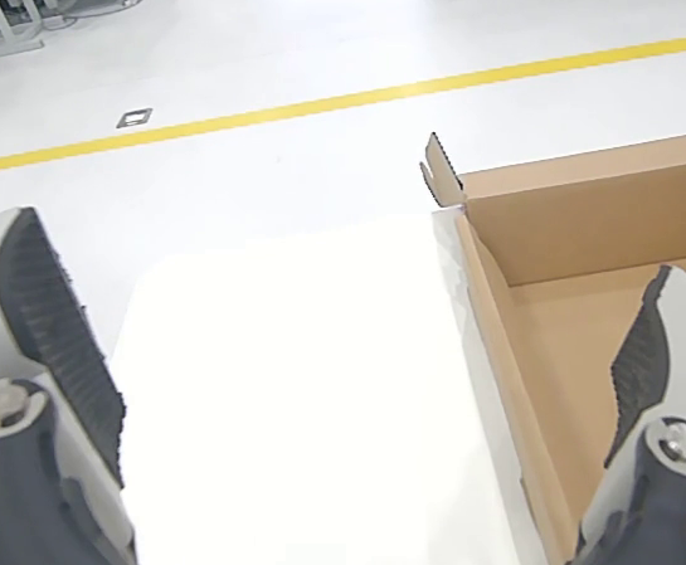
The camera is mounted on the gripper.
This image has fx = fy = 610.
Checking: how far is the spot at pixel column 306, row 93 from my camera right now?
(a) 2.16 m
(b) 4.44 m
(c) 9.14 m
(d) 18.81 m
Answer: a
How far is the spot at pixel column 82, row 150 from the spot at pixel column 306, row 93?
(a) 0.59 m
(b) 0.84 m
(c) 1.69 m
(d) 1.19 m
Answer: b
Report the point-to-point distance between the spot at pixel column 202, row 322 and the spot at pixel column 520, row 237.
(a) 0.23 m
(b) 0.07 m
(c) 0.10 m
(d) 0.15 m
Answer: a
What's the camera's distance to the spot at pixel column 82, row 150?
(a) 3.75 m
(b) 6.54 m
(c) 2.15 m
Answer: c
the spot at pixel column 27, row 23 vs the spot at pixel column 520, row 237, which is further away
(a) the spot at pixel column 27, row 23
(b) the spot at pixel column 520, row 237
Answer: a
